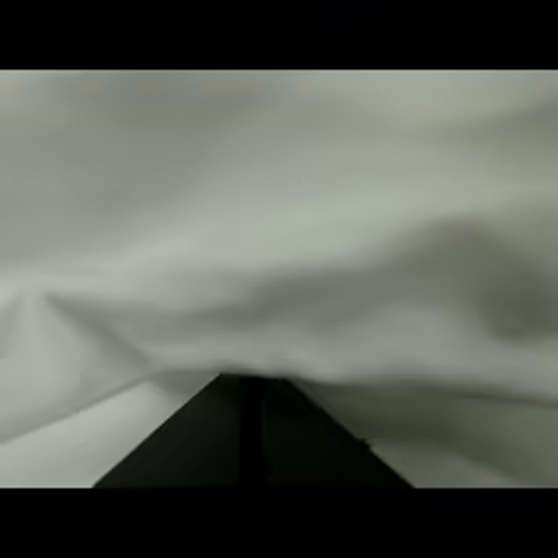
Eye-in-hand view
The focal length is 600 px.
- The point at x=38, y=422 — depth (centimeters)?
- Along the camera's viewing axis, the point at x=38, y=422 is 18.8 centimetres out.
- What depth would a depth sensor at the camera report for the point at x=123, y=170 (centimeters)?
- The point at x=123, y=170 lies at roughly 18.7 centimetres from the camera.
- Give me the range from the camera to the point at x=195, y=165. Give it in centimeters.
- From where the picture was taken, the point at x=195, y=165 is about 19.4 centimetres away.
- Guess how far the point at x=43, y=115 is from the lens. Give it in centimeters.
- The range from the camera to the point at x=43, y=115 is 17.4 centimetres.
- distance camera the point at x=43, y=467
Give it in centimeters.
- The point at x=43, y=467 is at a depth of 18.8 centimetres.
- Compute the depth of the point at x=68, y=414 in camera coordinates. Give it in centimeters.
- The distance between the lens and the point at x=68, y=414 is 19.0 centimetres.
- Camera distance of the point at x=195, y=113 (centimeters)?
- From the viewpoint of this photo, the point at x=195, y=113 is 19.2 centimetres away.
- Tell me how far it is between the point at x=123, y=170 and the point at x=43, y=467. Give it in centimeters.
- The distance of the point at x=123, y=170 from the point at x=43, y=467 is about 9.6 centimetres.
